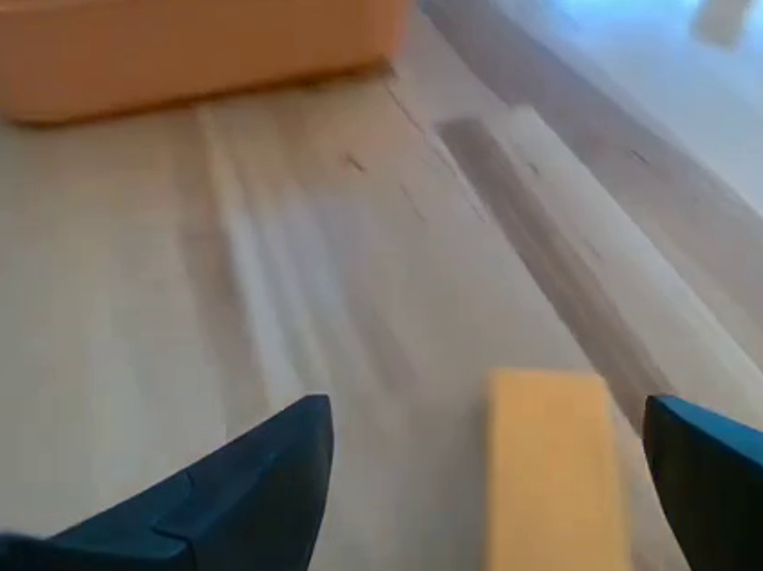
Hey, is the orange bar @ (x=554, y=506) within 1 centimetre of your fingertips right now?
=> No.
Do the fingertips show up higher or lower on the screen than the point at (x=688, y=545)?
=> Higher.
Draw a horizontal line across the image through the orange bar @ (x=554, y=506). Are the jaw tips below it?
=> No.
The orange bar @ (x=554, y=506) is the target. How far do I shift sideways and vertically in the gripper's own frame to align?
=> 0.5 inches to the right; 1.0 inches down.
